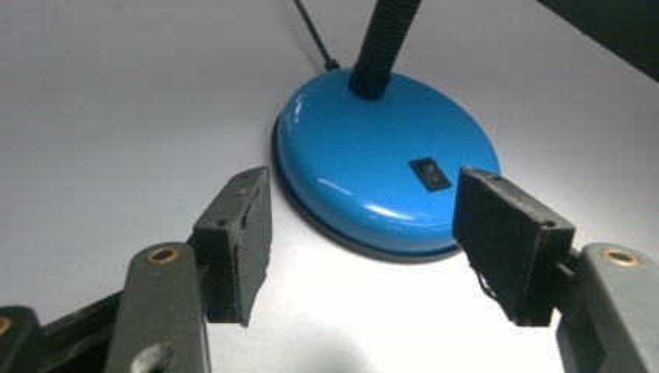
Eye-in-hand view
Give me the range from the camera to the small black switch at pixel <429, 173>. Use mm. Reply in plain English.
Its depth is about 183 millimetres.
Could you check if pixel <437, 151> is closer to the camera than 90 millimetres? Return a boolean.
False
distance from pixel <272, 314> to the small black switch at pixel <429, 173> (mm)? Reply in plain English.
That's roughly 107 millimetres.
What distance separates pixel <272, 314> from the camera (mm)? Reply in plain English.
I'd estimate 143 millimetres.
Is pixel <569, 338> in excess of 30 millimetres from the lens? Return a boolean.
True
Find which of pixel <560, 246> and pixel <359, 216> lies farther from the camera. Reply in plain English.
Pixel <359, 216> is the more distant one.
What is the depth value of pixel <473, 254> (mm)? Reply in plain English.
That's 93 millimetres.
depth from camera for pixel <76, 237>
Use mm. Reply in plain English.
Estimated at 146 millimetres.
